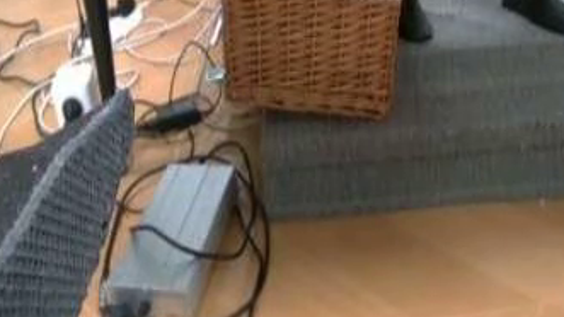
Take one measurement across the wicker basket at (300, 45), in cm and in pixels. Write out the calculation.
Physical size: about 28.4 cm
Opposite edges: (228, 38), (394, 54)
Size in pixels = sqrt((394 - 228)^2 + (54 - 38)^2) = 167 px
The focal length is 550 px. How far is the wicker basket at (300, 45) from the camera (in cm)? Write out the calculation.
Distance from the camera = focal length * physical size / size in pixels = 550 * 28.4 / 167 = 93.5 cm
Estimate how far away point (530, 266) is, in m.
0.869
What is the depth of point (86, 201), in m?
0.099
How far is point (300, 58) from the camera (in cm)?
95.0
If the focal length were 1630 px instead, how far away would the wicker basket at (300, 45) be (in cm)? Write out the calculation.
Distance from the camera = focal length * physical size / size in pixels = 1630 * 28.4 / 167 = 277.2 cm
